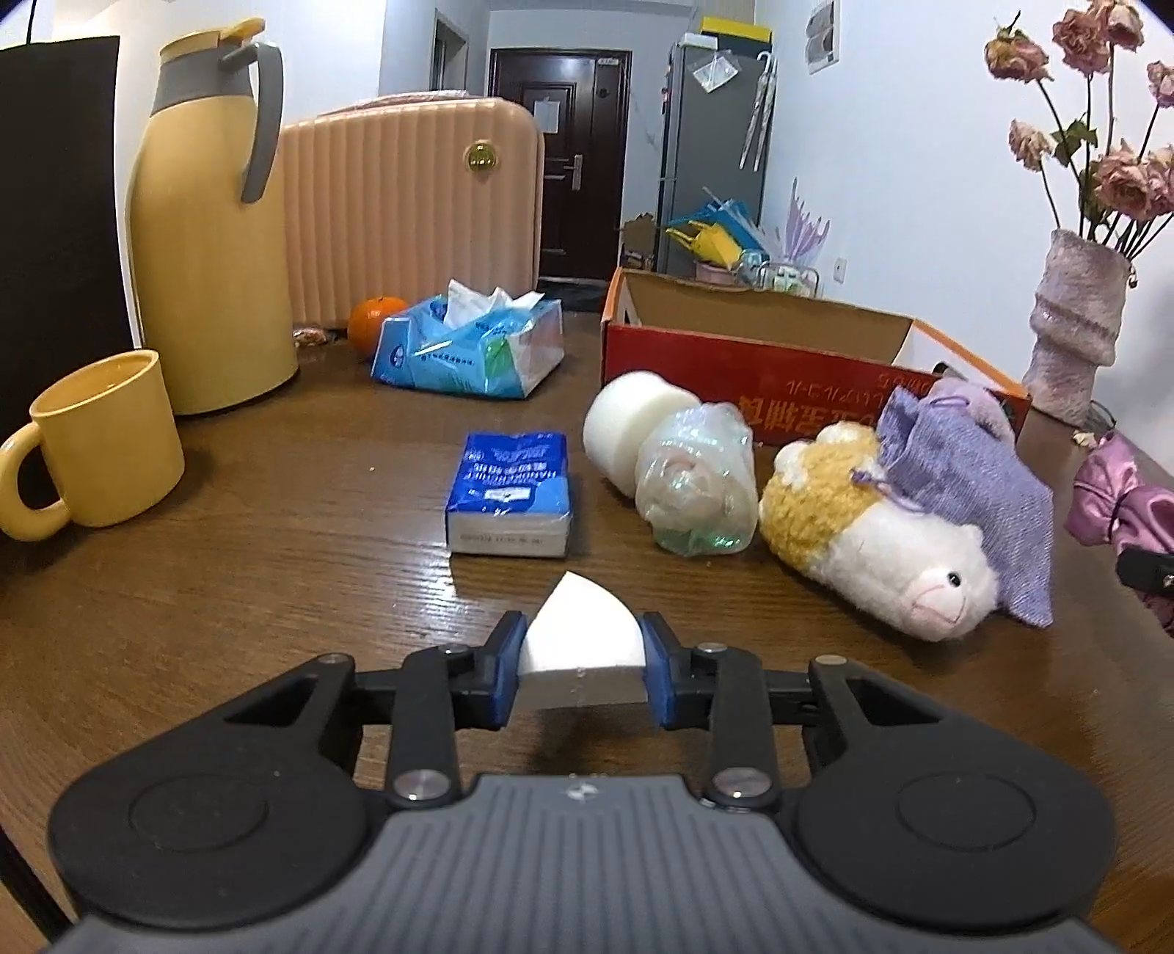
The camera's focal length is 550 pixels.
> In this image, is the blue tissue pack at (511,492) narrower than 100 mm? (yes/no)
yes
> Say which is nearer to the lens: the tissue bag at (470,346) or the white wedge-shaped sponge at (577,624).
the white wedge-shaped sponge
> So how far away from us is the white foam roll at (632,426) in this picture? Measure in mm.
254 mm
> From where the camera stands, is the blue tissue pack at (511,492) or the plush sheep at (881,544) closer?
the plush sheep
